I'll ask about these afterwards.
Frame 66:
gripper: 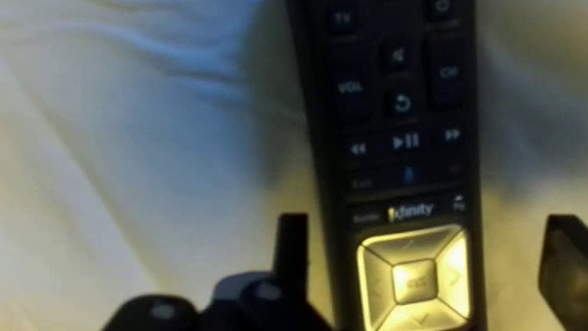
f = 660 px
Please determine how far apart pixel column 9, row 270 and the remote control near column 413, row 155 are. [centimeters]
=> 13.0 centimeters
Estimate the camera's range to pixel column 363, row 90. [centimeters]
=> 16.3 centimeters
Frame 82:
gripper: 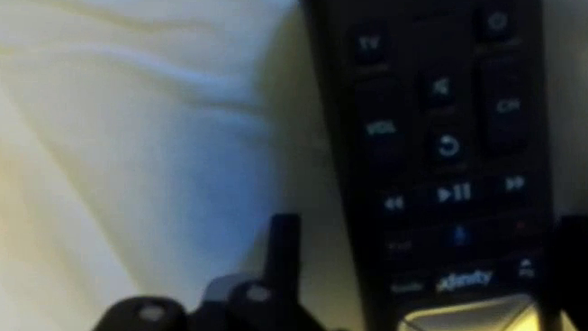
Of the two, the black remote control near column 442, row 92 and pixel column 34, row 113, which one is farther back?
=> Pixel column 34, row 113
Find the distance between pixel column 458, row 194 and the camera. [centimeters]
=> 13.8 centimeters
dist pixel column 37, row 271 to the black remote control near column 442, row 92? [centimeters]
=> 11.5 centimeters
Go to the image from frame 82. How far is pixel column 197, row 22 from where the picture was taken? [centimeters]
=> 15.6 centimeters
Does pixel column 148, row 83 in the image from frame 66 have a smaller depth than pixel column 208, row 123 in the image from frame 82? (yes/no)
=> No
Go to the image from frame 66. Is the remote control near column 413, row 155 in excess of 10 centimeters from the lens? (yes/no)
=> Yes
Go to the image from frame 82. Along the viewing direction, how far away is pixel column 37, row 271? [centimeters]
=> 17.5 centimeters
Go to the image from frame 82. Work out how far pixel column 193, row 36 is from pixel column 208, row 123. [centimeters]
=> 2.1 centimeters
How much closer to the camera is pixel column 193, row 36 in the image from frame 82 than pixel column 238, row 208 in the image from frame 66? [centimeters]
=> 4.0 centimeters
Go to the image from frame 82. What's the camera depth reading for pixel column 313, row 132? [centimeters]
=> 15.6 centimeters
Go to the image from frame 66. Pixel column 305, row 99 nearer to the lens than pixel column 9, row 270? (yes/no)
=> Yes
